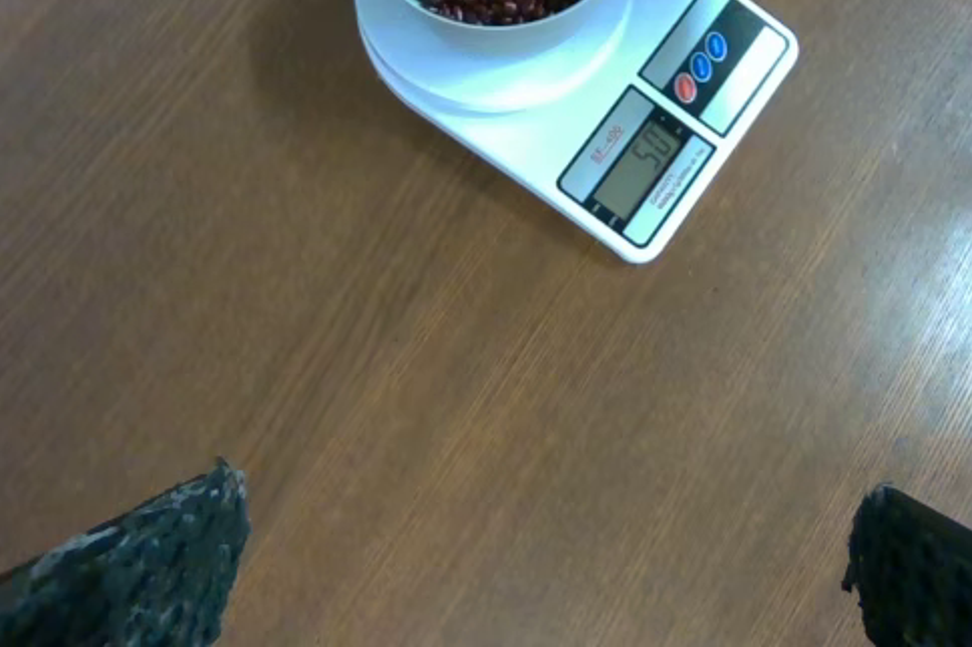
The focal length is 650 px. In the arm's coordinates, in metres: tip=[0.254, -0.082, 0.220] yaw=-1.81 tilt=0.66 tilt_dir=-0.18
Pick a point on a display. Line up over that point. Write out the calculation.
Display: pixel (653, 147)
Going straight down, the gripper lands at: (577, 450)
Offset right in the picture ≈ 0.038 m
Offset up in the picture ≈ 0.150 m
Picture right, in the arm's axes = (cos(yaw), sin(yaw)) = (cos(-1.81), sin(-1.81)) = (-0.237, -0.972)
Picture up, in the arm's axes = (-sin(yaw), cos(yaw)) = (0.972, -0.237)
Move = offset right × picture right + offset up × picture up = 0.038 × (-0.237, -0.972) + 0.150 × (0.972, -0.237) = (0.137, -0.072) m
New position = tip + move = (0.254, -0.082) + (0.137, -0.072) = (0.391, -0.154) m
Distance to move = √(0.137² + (-0.072)²) = 0.155 m
Already lined up (within 0.02 m)? 0.155 ≥ 0.02, so no
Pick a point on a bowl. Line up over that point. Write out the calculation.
Bowl: pixel (480, 35)
Going straight down, the gripper lands at: (577, 450)
Offset right in the picture ≈ -0.041 m
Offset up in the picture ≈ 0.178 m
Picture right, in the arm's axes = (cos(yaw), sin(yaw)) = (cos(-1.81), sin(-1.81)) = (-0.237, -0.972)
Picture up, in the arm's axes = (-sin(yaw), cos(yaw)) = (0.972, -0.237)
Move = offset right × picture right + offset up × picture up = -0.041 × (-0.237, -0.972) + 0.178 × (0.972, -0.237) = (0.183, -0.002) m
New position = tip + move = (0.254, -0.082) + (0.183, -0.002) = (0.437, -0.084) m
Distance to move = √(0.183² + (-0.002)²) = 0.183 m
Already lined up (within 0.02 m)? 0.183 ≥ 0.02, so no
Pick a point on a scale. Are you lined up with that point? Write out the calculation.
Scale: pixel (609, 117)
Going straight down, the gripper lands at: (577, 450)
Offset right in the picture ≈ 0.016 m
Offset up in the picture ≈ 0.165 m
Picture right, in the arm's axes = (cos(yaw), sin(yaw)) = (cos(-1.81), sin(-1.81)) = (-0.237, -0.972)
Picture up, in the arm's axes = (-sin(yaw), cos(yaw)) = (0.972, -0.237)
Move = offset right × picture right + offset up × picture up = 0.016 × (-0.237, -0.972) + 0.165 × (0.972, -0.237) = (0.157, -0.055) m
New position = tip + move = (0.254, -0.082) + (0.157, -0.055) = (0.411, -0.137) m
Distance to move = √(0.157² + (-0.055)²) = 0.166 m
Lined up (within 0.02 m)? 0.166 ≥ 0.02, so no
